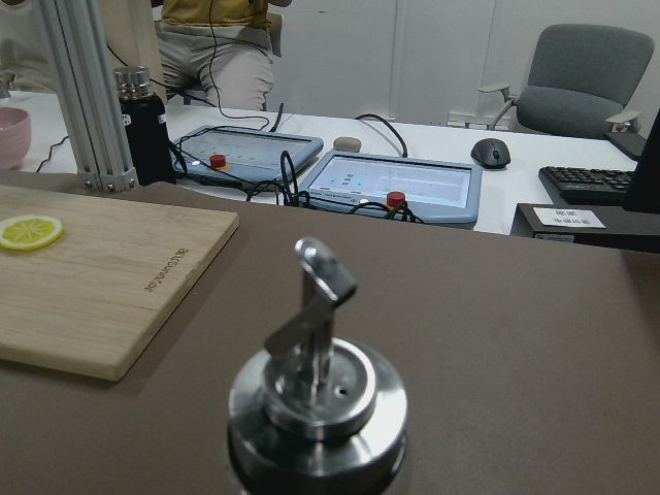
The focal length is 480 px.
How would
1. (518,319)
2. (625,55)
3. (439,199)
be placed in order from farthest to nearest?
1. (625,55)
2. (439,199)
3. (518,319)

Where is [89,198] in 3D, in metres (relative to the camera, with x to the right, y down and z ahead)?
(-0.285, -0.056, 0.560)

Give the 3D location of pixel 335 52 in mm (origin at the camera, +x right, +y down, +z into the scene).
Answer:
(21, -927, 2279)

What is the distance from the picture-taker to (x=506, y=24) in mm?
2060

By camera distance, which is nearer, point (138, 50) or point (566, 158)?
point (566, 158)

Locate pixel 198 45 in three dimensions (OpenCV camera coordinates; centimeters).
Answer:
(-42.4, -63.9, 152.2)

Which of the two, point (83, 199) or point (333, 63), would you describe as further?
point (333, 63)

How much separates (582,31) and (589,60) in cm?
11.2

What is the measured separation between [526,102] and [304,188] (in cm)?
155.8

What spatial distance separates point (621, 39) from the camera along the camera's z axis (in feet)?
5.63

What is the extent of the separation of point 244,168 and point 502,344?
0.60 meters

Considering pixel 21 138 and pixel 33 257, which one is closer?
pixel 33 257

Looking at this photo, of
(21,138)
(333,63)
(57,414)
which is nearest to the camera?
(57,414)

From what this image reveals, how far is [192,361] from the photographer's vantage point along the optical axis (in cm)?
36.5

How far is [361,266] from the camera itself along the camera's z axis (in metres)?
0.47

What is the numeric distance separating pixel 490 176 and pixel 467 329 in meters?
0.58

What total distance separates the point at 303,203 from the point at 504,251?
0.34 meters

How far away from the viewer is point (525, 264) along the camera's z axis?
481 mm

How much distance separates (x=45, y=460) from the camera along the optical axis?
0.964ft

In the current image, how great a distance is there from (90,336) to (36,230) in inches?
7.23

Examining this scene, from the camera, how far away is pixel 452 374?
357mm

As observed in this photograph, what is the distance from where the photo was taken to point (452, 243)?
512 millimetres

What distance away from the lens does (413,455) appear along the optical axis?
300 millimetres
